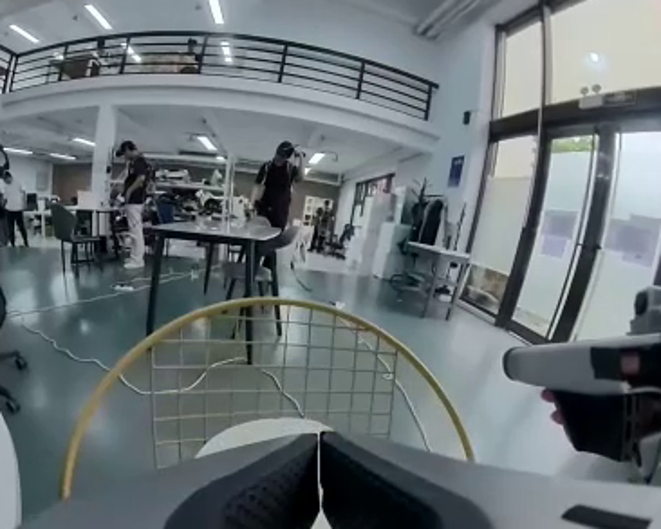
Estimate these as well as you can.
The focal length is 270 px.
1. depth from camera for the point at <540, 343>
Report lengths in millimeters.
Roughly 2405 millimeters from the viewpoint.
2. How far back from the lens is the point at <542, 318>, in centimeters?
I'd say 248.4 centimeters.
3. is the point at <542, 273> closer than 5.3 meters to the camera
yes
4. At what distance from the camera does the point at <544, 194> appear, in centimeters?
It's 265.1 centimeters away.
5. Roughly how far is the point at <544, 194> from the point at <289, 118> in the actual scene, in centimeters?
Close to 345.5 centimeters.
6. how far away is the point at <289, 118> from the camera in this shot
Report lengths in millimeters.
About 3822 millimeters from the camera.
